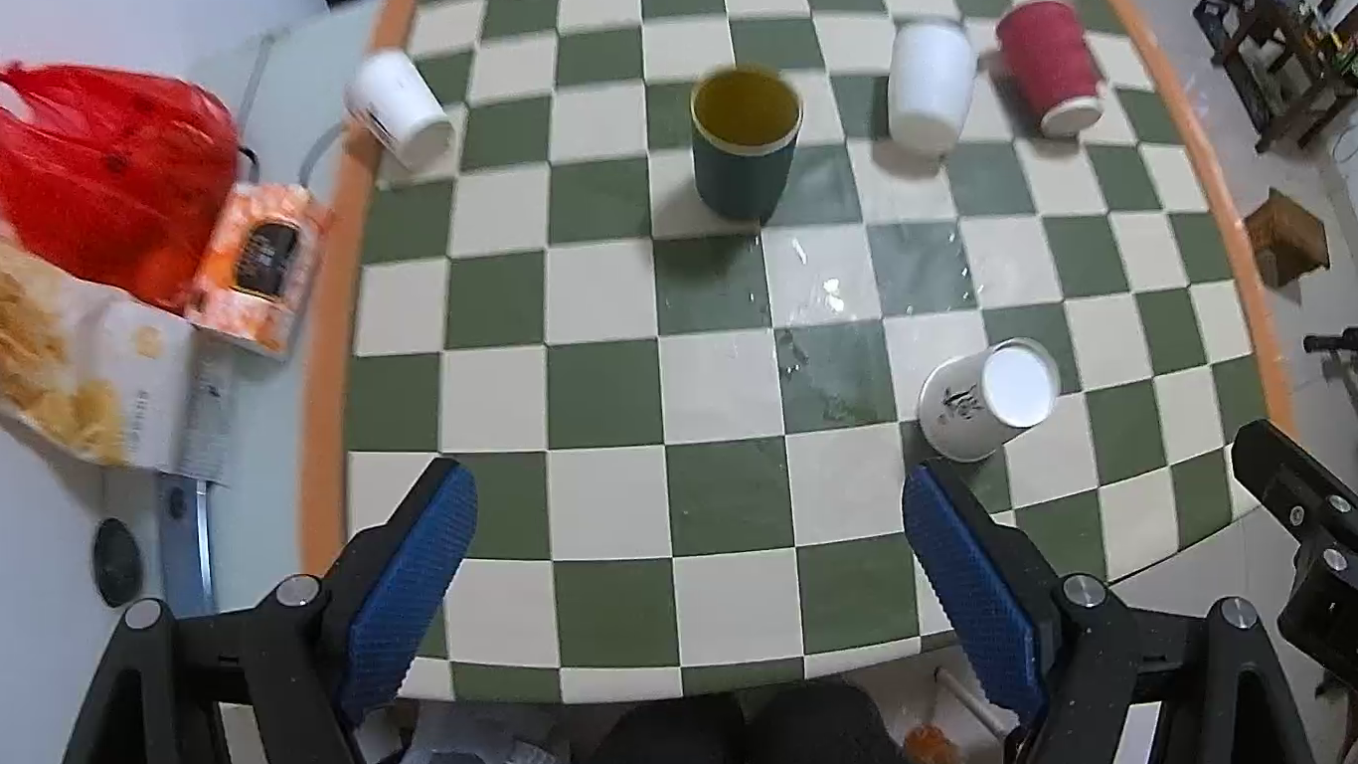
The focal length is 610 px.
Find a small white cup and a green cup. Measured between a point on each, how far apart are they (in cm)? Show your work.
Small white cup: pixel (392, 101), depth ≈ 44.2 cm
Green cup: pixel (745, 110), depth ≈ 40.1 cm
Gap across the image ≈ 28.3 cm
Depth gap = 44.2 − 40.1 = 4.1 cm
Total distance = √(gap across the image² + depth gap²) = √(28.3² + 4.1²) = 28.6 cm
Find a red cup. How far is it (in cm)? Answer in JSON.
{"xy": [1043, 52], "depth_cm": 44.0}
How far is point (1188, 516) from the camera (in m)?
0.35
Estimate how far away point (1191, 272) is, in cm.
42.7
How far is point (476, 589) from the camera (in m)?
0.37
